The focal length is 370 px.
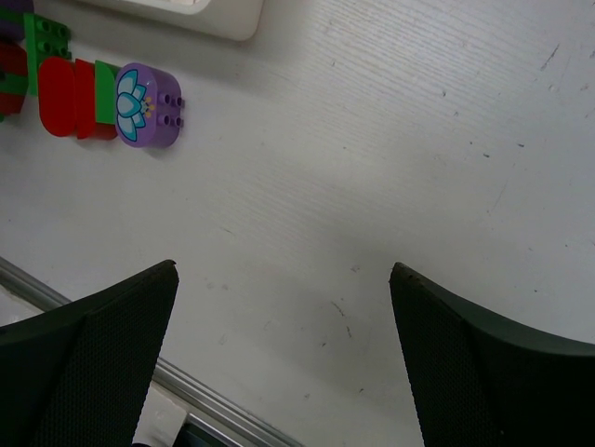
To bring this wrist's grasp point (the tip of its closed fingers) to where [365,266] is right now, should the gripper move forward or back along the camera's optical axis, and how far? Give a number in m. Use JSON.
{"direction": "forward", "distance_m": 0.142}

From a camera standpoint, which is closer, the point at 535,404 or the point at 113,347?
the point at 535,404

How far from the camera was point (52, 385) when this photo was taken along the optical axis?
0.247ft

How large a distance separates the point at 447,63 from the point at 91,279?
0.375 m

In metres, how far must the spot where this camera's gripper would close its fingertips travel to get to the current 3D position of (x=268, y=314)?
0.185

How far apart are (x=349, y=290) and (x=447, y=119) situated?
148 millimetres

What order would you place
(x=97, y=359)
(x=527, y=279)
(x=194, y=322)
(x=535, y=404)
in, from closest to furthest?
(x=535, y=404)
(x=97, y=359)
(x=527, y=279)
(x=194, y=322)

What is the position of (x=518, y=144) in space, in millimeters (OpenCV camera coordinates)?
(150, -57, 246)

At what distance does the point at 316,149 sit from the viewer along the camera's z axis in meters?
0.283

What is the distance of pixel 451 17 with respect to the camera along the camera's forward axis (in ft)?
0.792

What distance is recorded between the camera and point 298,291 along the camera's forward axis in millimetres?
311

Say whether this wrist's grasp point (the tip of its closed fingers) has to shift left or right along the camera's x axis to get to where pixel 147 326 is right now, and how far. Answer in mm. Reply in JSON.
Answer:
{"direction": "left", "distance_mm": 44}

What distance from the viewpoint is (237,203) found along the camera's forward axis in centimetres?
30.9

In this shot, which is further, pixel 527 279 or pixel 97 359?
pixel 527 279

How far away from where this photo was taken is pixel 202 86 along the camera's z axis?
0.973 ft

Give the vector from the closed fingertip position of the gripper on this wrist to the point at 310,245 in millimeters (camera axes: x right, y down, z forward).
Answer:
(17, -3, 150)

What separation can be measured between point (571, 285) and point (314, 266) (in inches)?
7.32

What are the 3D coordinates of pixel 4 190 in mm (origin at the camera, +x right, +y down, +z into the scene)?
(-307, -40, 376)

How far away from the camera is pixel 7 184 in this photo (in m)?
0.373

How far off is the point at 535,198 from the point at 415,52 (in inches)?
5.16

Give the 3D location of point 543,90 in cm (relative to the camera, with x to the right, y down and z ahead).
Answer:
(16.1, -9.1, 23.6)

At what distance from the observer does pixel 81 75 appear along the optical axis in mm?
289

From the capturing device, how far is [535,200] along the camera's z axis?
0.250 metres

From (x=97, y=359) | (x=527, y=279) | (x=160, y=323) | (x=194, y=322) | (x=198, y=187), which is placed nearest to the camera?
(x=97, y=359)

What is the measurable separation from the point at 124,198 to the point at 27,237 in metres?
0.137

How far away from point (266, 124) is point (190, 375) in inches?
10.02

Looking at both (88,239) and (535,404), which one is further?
(88,239)
